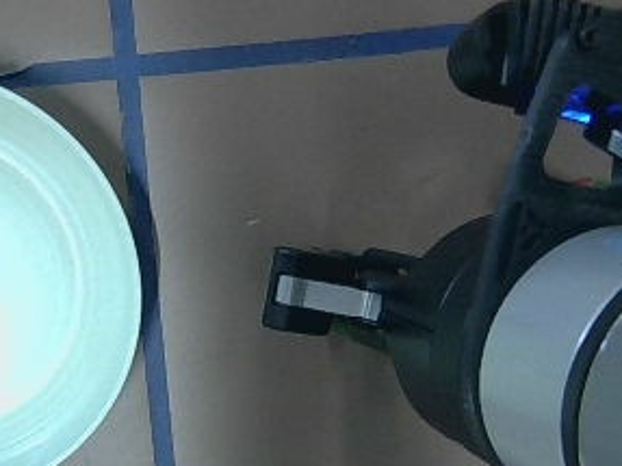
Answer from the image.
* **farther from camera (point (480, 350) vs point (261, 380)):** Point (261, 380).
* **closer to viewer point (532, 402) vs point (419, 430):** Point (532, 402).
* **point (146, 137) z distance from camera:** 45.6 centimeters.
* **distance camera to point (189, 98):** 45.5 centimeters.
